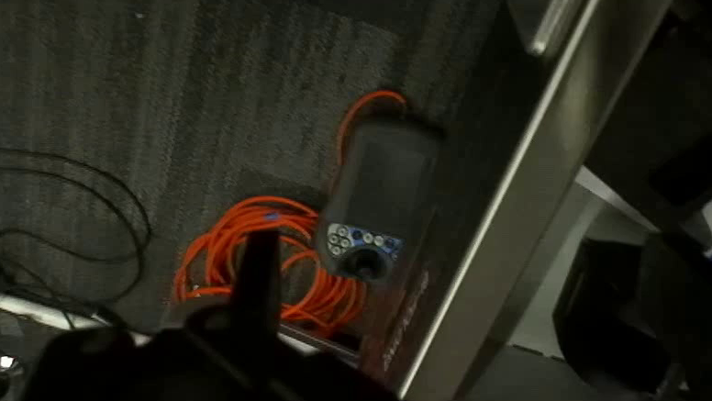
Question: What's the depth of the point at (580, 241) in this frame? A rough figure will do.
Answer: Estimated at 27 cm.

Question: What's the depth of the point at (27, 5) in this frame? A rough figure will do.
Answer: Estimated at 98 cm.

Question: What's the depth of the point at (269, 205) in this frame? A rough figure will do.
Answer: Estimated at 114 cm.

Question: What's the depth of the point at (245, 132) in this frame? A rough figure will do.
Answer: Estimated at 107 cm.

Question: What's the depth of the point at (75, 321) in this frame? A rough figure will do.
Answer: Estimated at 130 cm.

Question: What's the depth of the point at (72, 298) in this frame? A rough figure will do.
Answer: Estimated at 129 cm.

